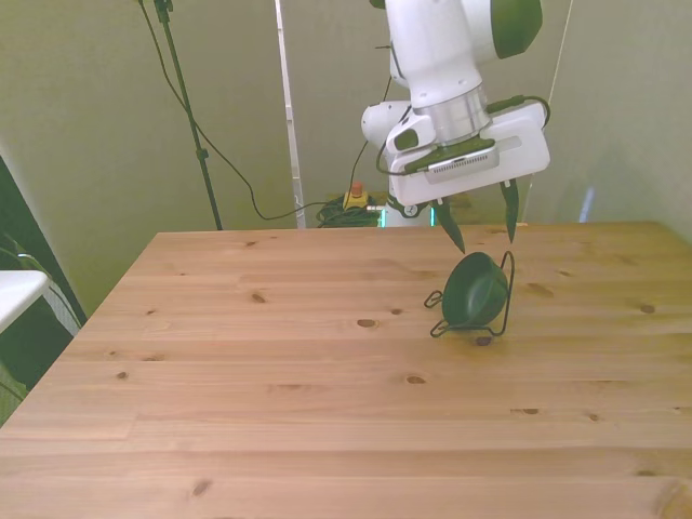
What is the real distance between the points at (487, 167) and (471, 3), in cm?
19.0
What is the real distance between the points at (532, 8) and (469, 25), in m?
0.070
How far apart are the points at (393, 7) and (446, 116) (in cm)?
12.8
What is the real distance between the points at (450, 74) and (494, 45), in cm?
9.5
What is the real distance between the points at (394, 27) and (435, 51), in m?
0.052
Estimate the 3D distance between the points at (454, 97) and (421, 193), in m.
0.134
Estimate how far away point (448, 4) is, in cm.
45.0
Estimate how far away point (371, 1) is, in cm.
85.6
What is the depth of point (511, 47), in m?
0.517
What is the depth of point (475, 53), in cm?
52.7
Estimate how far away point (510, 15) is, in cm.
49.0
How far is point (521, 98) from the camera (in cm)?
49.9
